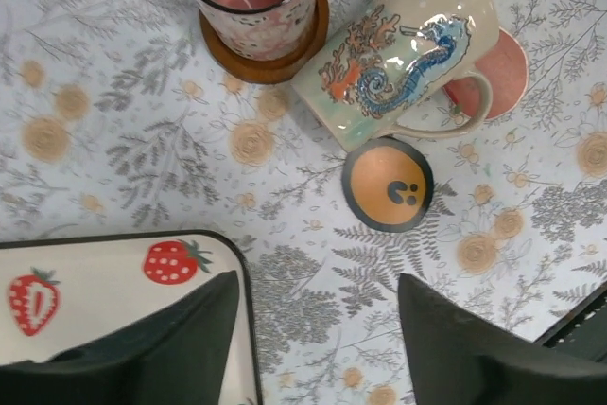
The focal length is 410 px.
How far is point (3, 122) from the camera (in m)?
0.35
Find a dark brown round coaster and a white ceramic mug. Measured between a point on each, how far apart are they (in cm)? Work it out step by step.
Dark brown round coaster: at (389, 184), depth ~ 37.9 cm
White ceramic mug: at (410, 47), depth ~ 27.8 cm
Offset in the image plane ~ 8.2 cm
Depth offset = 37.9 - 27.8 = 10.1 cm
Total distance = sqrt(offset in the image plane**2 + depth offset**2) = sqrt(8.2**2 + 10.1**2) = 13.0 cm
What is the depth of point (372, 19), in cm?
28.7
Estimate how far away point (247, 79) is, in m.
0.35
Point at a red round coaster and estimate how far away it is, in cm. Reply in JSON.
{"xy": [502, 63], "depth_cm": 36.5}
